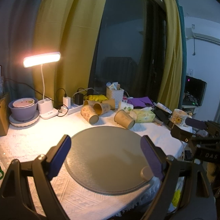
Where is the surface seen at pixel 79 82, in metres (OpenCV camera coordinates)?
(-0.184, -0.167, 0.596)

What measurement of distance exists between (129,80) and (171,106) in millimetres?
618

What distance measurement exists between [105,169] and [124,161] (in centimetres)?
6.4

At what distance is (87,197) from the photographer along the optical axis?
17.1 centimetres

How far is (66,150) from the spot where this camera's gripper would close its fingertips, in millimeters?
53

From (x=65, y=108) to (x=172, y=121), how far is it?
0.64 m

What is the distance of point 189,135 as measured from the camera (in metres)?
0.13

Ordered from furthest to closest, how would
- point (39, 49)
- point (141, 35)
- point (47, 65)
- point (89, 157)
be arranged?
point (141, 35)
point (47, 65)
point (39, 49)
point (89, 157)

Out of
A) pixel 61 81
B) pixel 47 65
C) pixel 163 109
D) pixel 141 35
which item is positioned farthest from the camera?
pixel 141 35

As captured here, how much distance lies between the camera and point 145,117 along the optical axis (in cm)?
52.7

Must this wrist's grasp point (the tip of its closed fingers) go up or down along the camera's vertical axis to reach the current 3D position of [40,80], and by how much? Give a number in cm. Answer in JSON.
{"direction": "up", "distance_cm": 18.3}

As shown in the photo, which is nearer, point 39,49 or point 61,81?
point 39,49

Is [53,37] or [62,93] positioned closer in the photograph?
[53,37]

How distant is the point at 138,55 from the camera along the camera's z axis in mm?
1061

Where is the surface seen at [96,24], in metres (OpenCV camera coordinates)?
(-0.070, -0.488, 0.435)

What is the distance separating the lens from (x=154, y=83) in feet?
3.80

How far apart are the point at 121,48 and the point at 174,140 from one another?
2.786 feet

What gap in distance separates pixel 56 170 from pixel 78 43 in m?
0.58

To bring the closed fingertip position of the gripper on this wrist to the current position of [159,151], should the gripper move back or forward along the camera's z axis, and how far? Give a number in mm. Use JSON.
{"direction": "back", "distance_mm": 46}

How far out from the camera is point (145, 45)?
3.518ft

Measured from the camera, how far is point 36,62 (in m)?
0.28

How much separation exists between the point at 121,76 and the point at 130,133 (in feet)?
2.25

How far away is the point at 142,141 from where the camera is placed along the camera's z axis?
110 millimetres

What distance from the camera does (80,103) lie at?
0.60 metres

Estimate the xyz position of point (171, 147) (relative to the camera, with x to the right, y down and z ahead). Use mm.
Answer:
(264, 159, 363)

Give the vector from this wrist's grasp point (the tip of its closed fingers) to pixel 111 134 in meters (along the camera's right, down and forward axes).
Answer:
(0.015, 0.068, 0.286)

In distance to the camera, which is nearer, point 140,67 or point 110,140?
point 110,140
